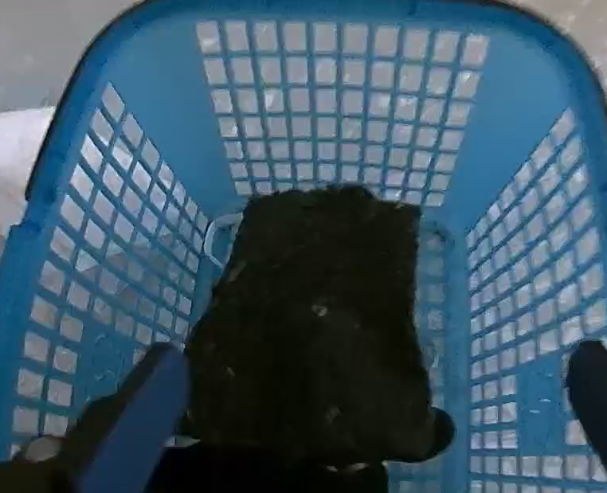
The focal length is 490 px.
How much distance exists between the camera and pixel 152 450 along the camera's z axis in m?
0.091

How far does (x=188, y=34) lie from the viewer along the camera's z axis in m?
0.169

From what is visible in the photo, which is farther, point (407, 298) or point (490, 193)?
point (490, 193)

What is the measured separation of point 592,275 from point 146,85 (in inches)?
6.68

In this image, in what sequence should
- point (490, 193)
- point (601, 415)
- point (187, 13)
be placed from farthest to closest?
point (490, 193), point (187, 13), point (601, 415)

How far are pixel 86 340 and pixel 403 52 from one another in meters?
0.155

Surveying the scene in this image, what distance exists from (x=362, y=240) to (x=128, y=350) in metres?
0.101

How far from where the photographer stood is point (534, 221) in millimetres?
171

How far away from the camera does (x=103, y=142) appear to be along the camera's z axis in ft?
0.523

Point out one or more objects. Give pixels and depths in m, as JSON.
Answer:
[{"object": "blue plastic lattice basket", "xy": [137, 270], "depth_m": 0.188}]

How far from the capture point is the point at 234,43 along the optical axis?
0.174 meters

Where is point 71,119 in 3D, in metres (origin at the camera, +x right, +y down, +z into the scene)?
(-0.079, -0.040, 0.146)

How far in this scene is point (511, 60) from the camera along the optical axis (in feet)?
0.522

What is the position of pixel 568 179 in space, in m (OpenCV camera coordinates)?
(0.088, -0.022, 0.144)

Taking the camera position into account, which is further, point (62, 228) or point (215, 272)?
point (215, 272)

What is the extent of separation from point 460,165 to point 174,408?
6.73 inches

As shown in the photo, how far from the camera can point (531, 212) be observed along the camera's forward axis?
0.173 m

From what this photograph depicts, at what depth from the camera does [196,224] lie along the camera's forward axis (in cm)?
23.8
